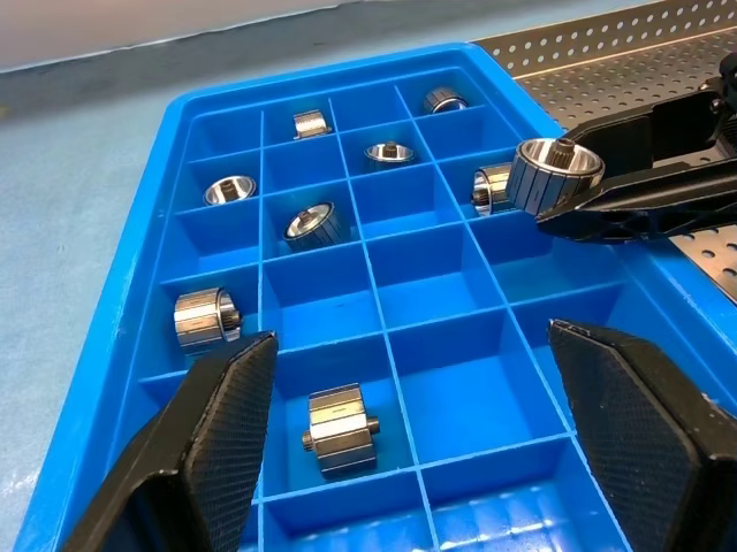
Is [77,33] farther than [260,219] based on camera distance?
Yes

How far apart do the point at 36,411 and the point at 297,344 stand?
128mm

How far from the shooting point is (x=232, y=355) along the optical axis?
84 mm

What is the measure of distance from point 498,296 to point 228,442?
151 millimetres

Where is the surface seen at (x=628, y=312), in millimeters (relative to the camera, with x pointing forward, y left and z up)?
(191, -112, -12)

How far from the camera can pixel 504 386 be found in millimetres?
201

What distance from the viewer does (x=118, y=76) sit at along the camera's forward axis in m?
0.504

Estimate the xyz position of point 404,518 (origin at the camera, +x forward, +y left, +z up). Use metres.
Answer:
(0.169, -0.014, -0.088)

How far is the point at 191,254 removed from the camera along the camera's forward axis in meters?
0.266

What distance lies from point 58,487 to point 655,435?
0.155 metres

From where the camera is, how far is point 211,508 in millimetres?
66

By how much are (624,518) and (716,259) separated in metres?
0.216

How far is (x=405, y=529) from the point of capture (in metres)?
0.166

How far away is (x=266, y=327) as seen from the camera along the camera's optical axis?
21.0cm

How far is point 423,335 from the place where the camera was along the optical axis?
19.5cm

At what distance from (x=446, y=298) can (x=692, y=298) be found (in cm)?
10.9

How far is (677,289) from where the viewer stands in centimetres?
16.4

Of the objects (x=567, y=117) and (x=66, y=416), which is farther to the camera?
(x=567, y=117)

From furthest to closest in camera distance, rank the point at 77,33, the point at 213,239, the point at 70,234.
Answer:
the point at 77,33 > the point at 70,234 > the point at 213,239

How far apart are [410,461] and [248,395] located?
121 mm

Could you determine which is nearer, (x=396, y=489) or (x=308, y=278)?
(x=396, y=489)

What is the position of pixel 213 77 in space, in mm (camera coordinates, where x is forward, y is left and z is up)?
(474, 161, 218)

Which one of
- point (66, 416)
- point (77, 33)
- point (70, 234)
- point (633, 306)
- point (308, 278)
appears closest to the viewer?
point (66, 416)
